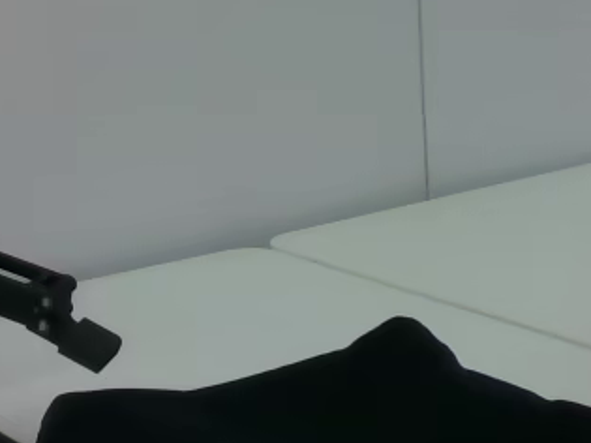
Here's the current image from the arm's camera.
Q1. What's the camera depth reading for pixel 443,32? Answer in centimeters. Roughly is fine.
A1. around 99 centimeters

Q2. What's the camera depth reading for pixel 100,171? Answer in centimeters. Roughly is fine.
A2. around 84 centimeters

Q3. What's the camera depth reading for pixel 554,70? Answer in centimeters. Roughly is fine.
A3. around 106 centimeters

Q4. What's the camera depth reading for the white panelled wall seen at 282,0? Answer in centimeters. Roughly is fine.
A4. around 89 centimeters

